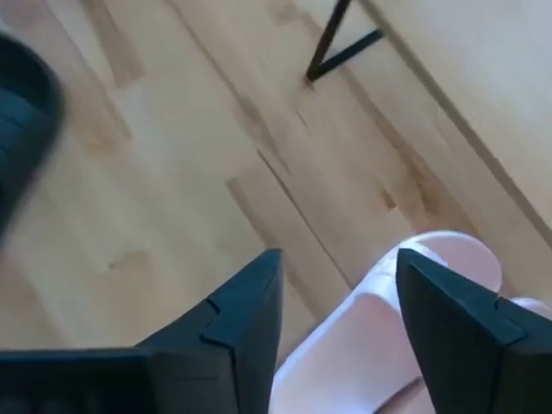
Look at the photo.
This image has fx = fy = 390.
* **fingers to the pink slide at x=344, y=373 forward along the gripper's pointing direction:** 16.4 centimeters
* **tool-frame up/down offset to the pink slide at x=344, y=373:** down 20.1 centimeters
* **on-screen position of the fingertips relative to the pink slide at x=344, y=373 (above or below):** above
